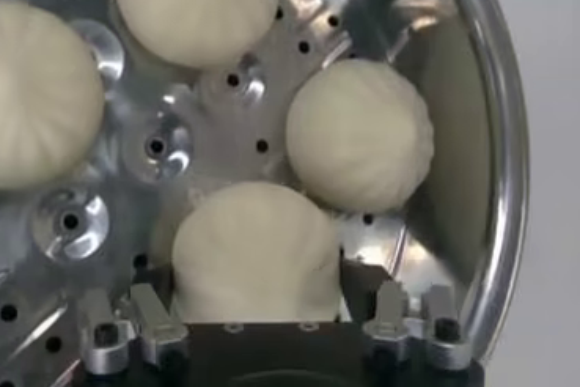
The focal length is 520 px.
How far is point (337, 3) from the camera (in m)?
0.276
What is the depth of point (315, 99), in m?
0.247
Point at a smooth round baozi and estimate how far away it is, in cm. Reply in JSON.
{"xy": [359, 121], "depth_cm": 22.9}
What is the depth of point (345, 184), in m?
0.234
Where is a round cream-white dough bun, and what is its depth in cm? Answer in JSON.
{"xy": [2, 95], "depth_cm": 17.5}
